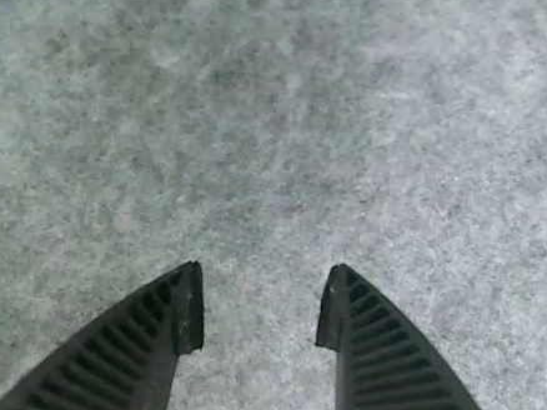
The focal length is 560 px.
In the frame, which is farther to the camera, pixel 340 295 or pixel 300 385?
pixel 300 385

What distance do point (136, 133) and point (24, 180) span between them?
0.101 ft

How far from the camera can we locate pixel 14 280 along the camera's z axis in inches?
5.64

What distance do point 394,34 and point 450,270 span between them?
66mm

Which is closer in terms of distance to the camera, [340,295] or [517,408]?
[340,295]

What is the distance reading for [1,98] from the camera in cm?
13.7

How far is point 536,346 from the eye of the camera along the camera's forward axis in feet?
0.541

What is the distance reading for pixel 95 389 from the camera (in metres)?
0.090

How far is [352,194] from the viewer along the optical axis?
0.501 ft

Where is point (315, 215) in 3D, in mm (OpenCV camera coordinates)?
(11, 3, 152)

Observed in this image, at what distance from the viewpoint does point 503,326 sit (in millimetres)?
163

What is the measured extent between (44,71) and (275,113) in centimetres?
5.9

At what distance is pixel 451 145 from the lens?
0.506ft

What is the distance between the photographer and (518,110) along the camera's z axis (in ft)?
0.510

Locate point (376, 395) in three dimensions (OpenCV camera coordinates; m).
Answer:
(0.016, 0.030, 0.091)

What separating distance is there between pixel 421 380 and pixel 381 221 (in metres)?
0.065

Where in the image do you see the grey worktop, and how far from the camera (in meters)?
[230, 80], 0.144 meters

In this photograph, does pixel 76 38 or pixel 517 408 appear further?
pixel 517 408
